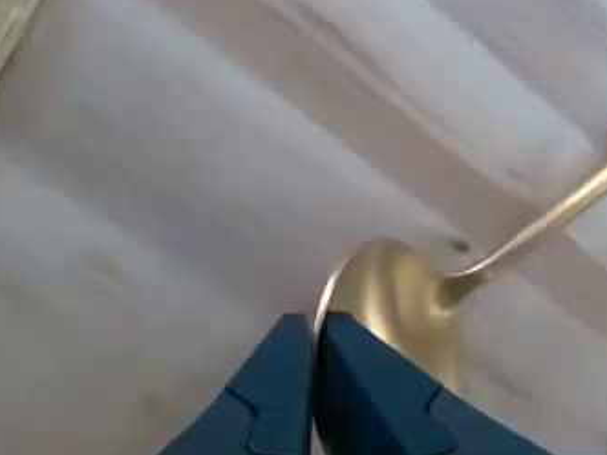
- gold spoon pixel: column 529, row 234
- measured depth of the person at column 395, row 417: not found
- 3D dist point column 467, row 333 to point column 596, row 167: 6.5 cm
- point column 17, row 220–point column 158, row 377 distance: 4.3 cm
